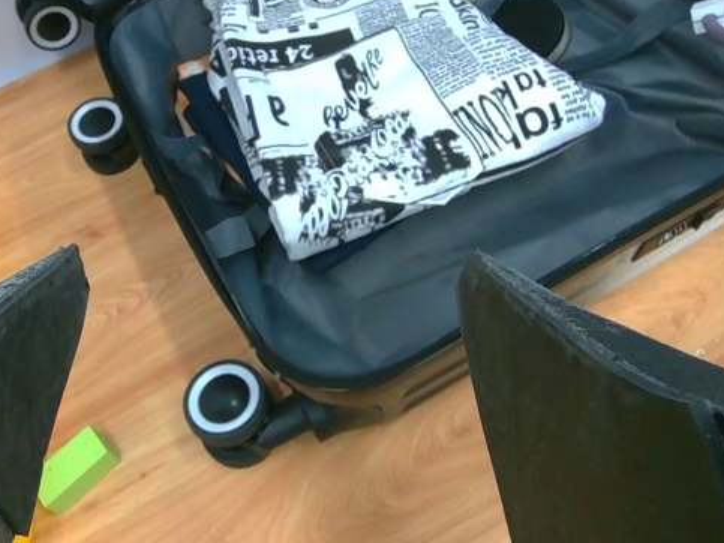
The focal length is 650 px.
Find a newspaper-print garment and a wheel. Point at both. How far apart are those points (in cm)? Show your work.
Newspaper-print garment: pixel (390, 104), depth ≈ 45.8 cm
Wheel: pixel (227, 393), depth ≈ 41.0 cm
Difference across the image ≈ 22.0 cm
Depth difference = 45.8 - 41.0 = 4.8 cm
Distance = sqrt(difference across the image^2 + depth difference^2) = sqrt(22.0^2 + 4.8^2) = 22.5 cm
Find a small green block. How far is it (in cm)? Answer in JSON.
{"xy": [77, 467], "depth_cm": 41.8}
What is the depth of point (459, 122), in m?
0.433
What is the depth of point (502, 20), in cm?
54.7
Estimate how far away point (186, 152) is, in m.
0.508
